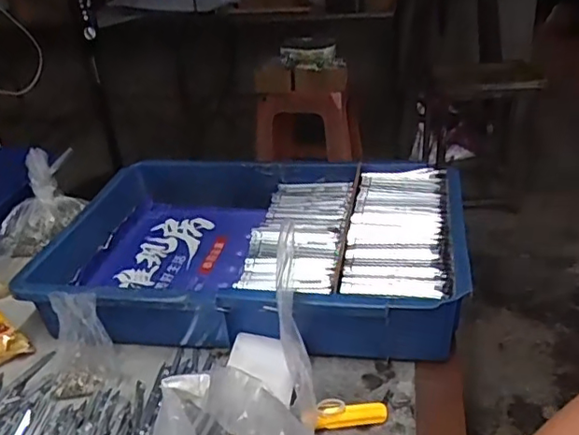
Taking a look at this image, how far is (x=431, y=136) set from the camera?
1948mm

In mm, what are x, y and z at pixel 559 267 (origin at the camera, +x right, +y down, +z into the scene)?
(710, 130, 1527)

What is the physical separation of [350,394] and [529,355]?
38.71 inches

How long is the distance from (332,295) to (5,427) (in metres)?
0.286

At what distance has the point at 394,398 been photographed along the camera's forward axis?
49.9 cm

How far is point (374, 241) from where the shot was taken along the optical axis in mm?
583

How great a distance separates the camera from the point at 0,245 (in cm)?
72.1

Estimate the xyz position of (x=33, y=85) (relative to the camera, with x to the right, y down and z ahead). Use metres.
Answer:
(-0.890, -0.458, 2.042)

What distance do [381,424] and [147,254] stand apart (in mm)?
364

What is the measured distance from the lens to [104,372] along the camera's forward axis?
1.772 feet

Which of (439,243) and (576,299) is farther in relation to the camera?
(576,299)

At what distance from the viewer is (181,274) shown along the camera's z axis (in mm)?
673

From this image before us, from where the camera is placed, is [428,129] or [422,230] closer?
[422,230]

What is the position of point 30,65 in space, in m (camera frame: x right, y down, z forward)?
(-0.868, -0.507, 1.968)

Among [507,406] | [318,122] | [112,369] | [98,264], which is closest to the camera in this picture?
[112,369]

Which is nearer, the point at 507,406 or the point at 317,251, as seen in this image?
the point at 317,251

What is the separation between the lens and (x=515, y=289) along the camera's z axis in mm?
1484

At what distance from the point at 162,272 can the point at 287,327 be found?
28.8 centimetres

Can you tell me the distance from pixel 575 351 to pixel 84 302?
118.6 cm

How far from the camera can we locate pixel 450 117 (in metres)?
1.858

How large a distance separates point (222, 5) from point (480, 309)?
1.181 metres

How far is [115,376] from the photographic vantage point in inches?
21.33

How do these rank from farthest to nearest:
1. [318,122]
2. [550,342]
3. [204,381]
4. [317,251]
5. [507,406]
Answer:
[318,122] → [550,342] → [507,406] → [317,251] → [204,381]
